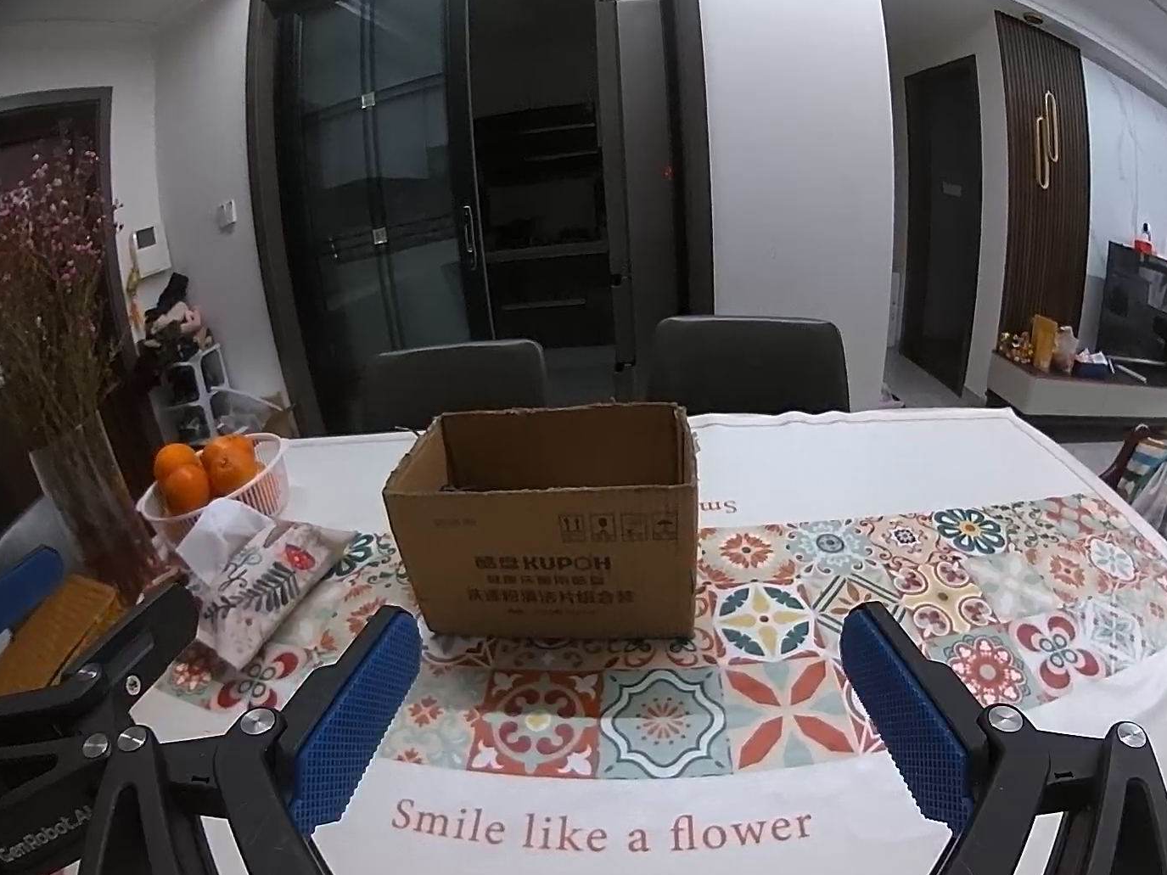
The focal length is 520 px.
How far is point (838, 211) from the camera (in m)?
1.374
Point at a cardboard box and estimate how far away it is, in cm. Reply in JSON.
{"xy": [549, 524], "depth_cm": 36.1}
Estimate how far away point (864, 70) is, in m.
1.143
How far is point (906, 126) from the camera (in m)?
2.746
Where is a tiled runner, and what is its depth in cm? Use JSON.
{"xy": [790, 690], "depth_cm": 35.8}
